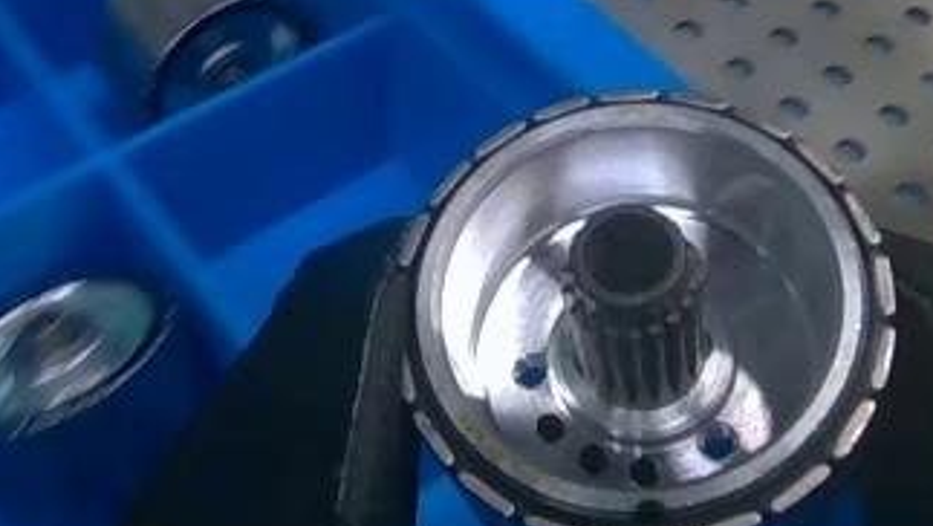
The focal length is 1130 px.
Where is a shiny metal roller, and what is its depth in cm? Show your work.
Position in the image: (645, 342)
Edges: (478, 153), (817, 516)
Size in the image = sqrt((817 - 478)^2 + (516 - 153)^2) = 497 px
Real size: about 3.7 cm
Distance from the camera = focal length * real size / size in the image = 1130 * 3.7 / 497 = 8.4 cm
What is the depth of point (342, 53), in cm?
18.4
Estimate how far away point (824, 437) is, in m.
0.076
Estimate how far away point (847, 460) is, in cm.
7.6
